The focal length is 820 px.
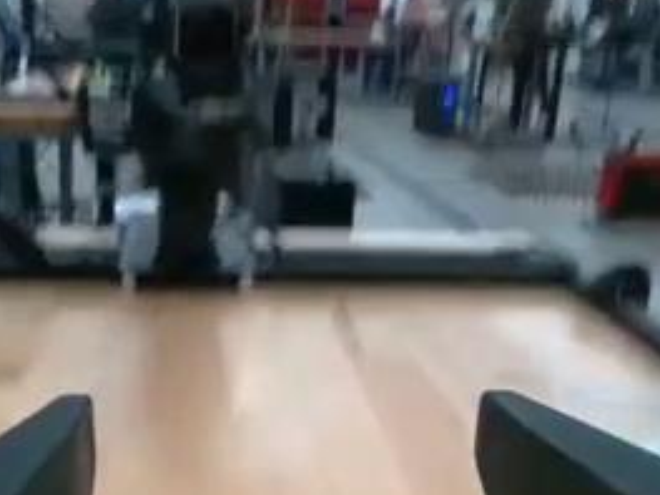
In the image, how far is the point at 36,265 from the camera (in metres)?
0.751

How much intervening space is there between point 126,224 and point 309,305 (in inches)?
7.35

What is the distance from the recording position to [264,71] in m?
0.590

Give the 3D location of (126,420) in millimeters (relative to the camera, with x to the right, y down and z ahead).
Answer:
(-129, 110, 500)

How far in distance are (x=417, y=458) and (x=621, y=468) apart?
41.7 centimetres

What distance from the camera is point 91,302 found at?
27.59 inches

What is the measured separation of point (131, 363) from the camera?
587 mm

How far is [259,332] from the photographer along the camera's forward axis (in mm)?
664

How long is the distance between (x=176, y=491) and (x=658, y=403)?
0.856 feet

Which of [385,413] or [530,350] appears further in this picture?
[530,350]

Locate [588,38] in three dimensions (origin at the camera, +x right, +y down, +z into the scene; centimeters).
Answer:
(144.0, -117.0, 489.5)

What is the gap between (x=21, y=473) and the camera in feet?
0.253

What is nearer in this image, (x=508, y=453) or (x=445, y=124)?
(x=508, y=453)

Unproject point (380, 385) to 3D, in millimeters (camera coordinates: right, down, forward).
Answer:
(34, 99, 584)

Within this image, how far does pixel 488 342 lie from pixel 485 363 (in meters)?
0.044

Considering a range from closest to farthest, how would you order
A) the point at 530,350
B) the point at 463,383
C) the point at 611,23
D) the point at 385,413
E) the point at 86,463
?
1. the point at 86,463
2. the point at 385,413
3. the point at 463,383
4. the point at 530,350
5. the point at 611,23

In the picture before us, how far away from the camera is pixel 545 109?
197.02 inches

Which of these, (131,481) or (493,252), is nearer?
(131,481)

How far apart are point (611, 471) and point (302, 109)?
0.541m

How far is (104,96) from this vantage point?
21.94 inches

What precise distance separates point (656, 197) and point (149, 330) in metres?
4.219

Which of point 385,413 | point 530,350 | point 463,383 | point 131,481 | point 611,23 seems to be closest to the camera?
point 131,481

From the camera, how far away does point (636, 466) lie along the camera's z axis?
0.086 meters
